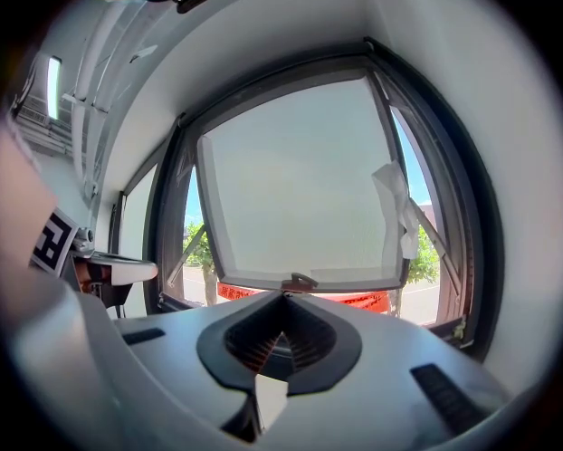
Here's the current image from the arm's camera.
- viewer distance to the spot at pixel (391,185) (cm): 32
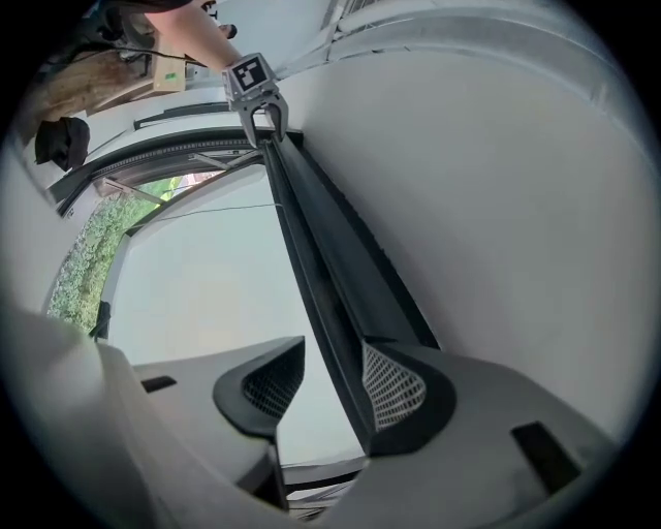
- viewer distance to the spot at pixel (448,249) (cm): 16
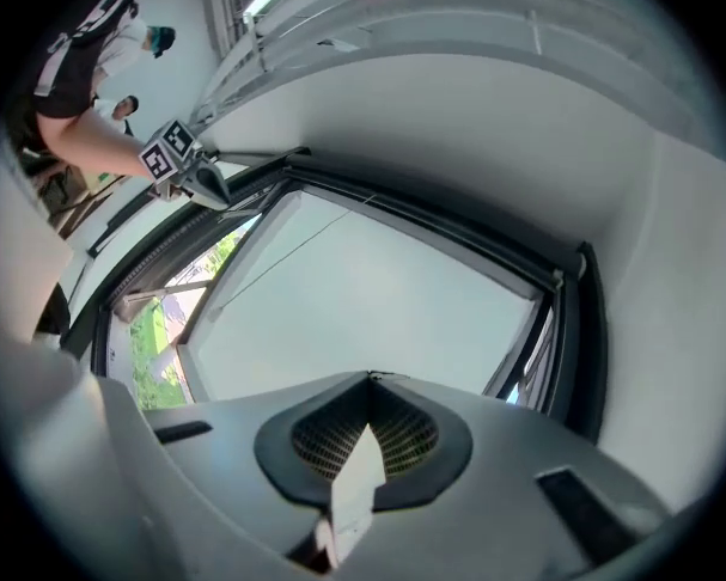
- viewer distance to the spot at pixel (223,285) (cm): 54
